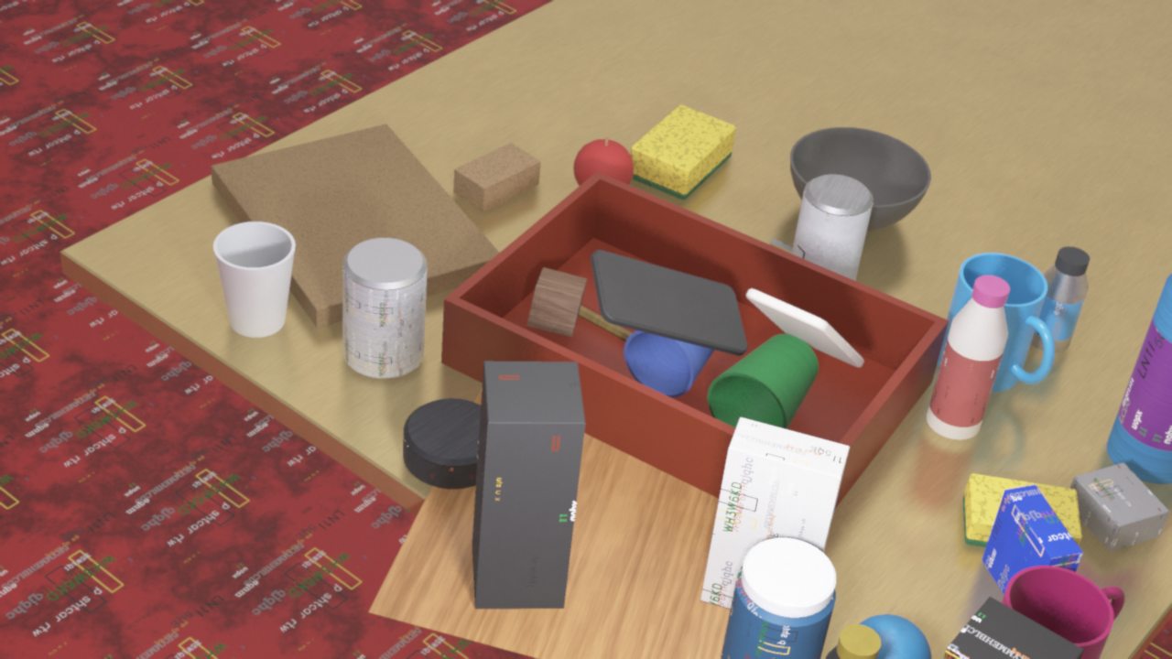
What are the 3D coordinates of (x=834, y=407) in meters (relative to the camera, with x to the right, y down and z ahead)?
(0.227, 0.072, 1.639)

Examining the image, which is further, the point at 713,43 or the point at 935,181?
the point at 713,43

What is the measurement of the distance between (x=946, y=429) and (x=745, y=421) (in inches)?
13.05

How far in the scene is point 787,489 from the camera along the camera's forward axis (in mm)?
1344

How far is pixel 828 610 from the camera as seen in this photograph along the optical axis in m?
1.32

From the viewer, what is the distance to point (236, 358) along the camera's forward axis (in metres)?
1.63

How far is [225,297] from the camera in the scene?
64.33 inches

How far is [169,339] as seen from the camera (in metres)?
1.67

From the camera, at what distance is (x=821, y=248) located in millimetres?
1706

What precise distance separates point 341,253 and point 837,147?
554 millimetres

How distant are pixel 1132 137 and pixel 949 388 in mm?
617

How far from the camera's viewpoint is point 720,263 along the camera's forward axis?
5.702 ft

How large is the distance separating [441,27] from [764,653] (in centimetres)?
251.2

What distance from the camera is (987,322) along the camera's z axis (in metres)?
1.55

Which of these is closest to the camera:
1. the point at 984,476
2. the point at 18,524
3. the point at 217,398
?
the point at 984,476

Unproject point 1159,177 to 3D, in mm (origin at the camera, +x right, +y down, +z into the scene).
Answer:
(640, -170, 1998)

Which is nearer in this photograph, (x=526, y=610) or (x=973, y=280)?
(x=526, y=610)

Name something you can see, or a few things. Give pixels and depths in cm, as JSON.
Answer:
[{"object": "box", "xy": [526, 483], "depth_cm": 133.3}, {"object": "cup", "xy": [774, 371], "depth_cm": 155.7}]
